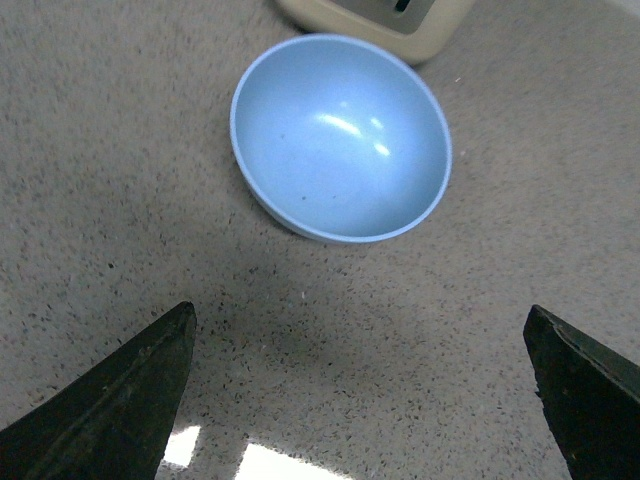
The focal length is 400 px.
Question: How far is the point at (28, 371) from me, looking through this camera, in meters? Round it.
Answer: 0.20 meters.

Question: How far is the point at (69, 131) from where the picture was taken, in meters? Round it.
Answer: 0.24 meters.

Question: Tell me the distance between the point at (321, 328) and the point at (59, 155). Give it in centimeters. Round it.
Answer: 19 centimeters.

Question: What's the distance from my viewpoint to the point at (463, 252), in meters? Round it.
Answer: 0.29 meters.

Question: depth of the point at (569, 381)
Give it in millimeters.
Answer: 83 millimeters.

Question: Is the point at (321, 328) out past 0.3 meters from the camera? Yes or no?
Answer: No.

